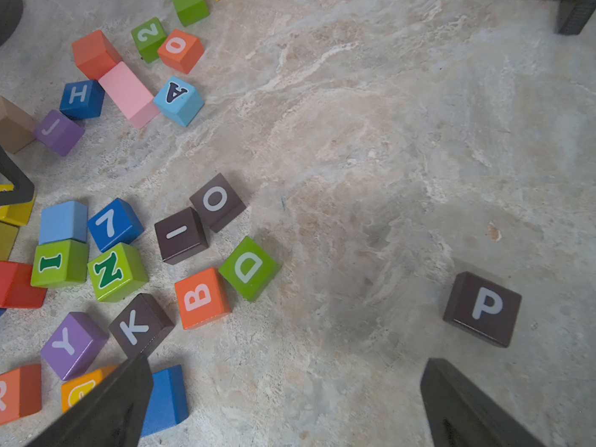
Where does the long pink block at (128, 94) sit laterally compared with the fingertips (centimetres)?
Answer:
14.5 left
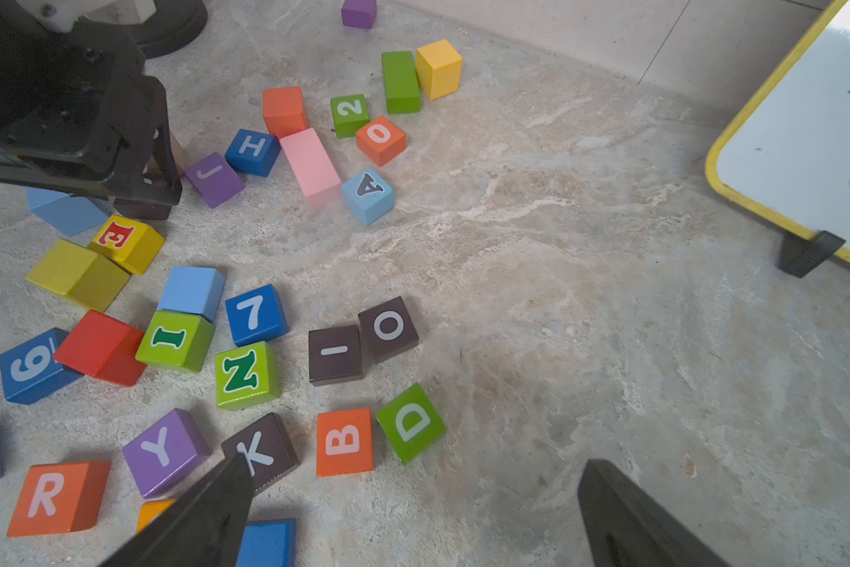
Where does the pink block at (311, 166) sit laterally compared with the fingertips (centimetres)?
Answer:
8.2 left
